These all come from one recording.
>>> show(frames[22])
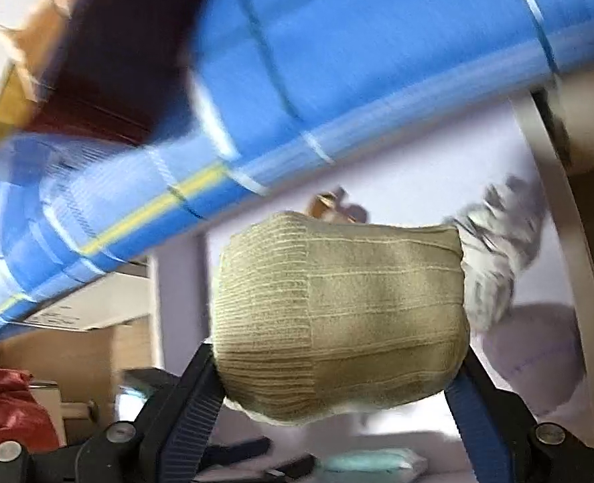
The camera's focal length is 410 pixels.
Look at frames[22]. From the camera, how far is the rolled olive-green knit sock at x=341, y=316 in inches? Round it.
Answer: 4 in.
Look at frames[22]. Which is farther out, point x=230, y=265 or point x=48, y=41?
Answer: Point x=48, y=41.
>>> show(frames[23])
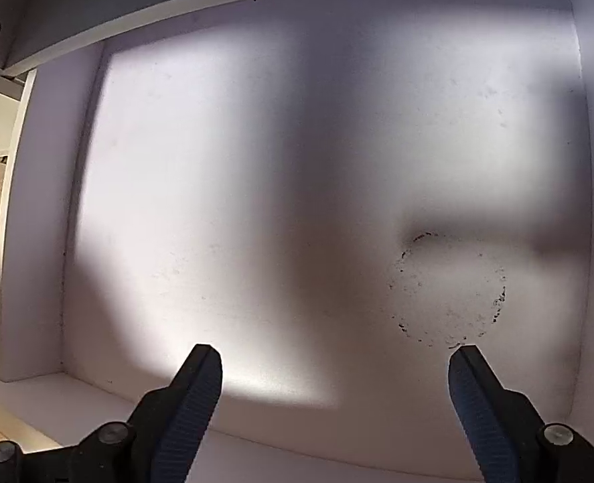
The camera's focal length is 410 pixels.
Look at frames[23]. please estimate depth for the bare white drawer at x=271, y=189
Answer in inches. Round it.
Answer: 11 in.
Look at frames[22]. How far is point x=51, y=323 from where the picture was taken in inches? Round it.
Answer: 30 in.
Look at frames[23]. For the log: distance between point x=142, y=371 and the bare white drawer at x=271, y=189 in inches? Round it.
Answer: 7 in.
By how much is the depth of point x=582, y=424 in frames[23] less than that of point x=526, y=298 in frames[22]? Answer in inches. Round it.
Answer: 5 in.
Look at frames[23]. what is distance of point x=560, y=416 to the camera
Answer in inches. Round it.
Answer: 8 in.
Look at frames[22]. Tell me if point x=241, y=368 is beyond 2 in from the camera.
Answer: Yes.
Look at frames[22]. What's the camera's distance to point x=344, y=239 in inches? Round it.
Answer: 4 in.
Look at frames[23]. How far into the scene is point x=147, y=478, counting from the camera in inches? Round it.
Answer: 3 in.
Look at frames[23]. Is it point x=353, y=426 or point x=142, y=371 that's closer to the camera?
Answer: Point x=353, y=426.
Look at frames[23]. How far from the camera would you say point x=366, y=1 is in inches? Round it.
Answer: 10 in.
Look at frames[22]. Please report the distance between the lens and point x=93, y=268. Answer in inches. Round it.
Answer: 12 in.
